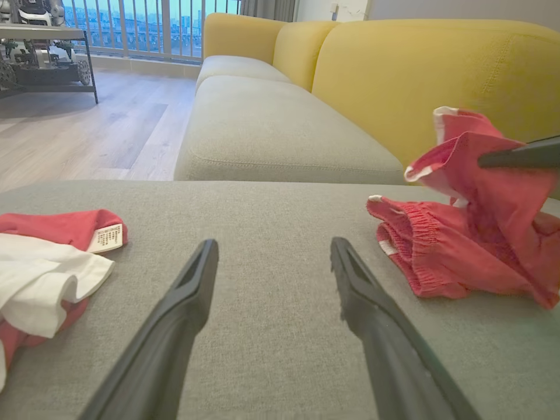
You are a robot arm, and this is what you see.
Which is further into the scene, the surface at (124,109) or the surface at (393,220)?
surface at (124,109)
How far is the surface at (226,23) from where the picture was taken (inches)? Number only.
97.4
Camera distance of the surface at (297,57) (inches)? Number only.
71.8
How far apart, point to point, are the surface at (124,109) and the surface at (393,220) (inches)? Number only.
86.4
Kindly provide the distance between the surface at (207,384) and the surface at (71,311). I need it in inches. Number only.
4.5
